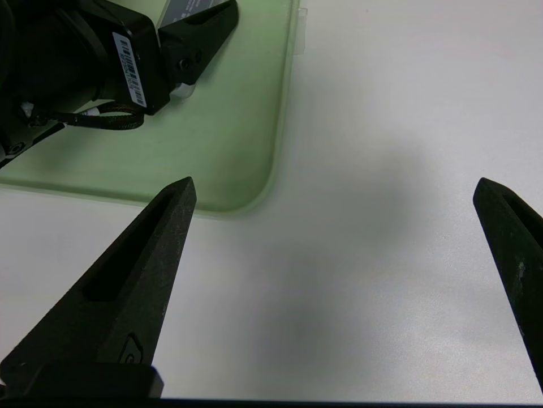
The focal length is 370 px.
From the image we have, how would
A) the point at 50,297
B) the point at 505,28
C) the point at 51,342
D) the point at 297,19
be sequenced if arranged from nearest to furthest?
1. the point at 51,342
2. the point at 505,28
3. the point at 297,19
4. the point at 50,297

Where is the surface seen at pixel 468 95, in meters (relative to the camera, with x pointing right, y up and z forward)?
(0.115, 0.064, 0.206)

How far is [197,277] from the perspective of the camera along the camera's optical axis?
245mm

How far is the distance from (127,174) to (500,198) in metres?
0.23

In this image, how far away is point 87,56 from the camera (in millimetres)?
188

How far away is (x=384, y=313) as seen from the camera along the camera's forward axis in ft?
0.69

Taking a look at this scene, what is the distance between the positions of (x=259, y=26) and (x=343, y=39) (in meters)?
0.06

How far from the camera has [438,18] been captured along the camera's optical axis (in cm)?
21.3

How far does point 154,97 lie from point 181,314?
136mm

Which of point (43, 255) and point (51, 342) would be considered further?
point (43, 255)

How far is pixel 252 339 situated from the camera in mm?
232

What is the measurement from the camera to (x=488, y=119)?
7.94 inches

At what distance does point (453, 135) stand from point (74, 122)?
201 millimetres

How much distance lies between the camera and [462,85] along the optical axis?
207 mm

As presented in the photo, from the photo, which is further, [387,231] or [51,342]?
[387,231]

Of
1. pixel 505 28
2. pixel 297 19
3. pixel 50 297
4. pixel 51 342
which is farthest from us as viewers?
pixel 50 297

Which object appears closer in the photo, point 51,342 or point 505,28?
point 51,342

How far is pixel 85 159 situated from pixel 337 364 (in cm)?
22.1

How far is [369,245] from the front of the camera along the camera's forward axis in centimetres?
21.6

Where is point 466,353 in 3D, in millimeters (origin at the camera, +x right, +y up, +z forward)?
(110, -84, 196)

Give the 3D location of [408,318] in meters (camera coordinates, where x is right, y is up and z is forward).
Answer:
(0.079, -0.066, 0.206)

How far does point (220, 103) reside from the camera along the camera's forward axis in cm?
24.7

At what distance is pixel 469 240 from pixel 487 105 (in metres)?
0.08
